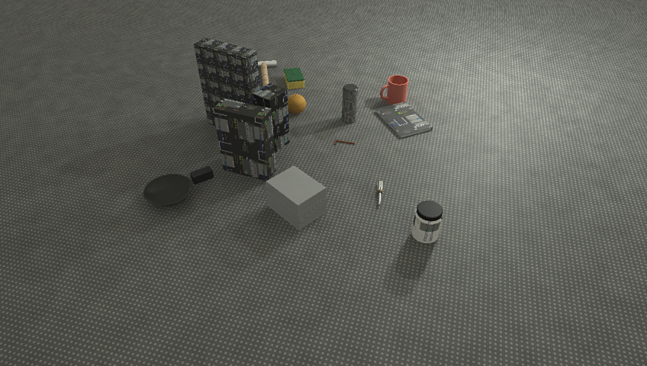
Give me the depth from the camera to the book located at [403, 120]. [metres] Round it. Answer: 1.7 meters
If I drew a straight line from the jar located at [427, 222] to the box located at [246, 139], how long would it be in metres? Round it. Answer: 0.6 meters
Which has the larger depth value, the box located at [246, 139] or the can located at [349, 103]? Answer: The can
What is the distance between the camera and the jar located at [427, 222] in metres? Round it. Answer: 1.2 meters
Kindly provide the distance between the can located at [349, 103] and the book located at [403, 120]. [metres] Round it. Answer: 0.2 meters
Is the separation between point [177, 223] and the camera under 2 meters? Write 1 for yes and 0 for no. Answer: 1
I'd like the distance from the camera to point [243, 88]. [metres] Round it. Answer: 1.5 meters
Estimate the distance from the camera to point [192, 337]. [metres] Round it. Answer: 1.0 meters
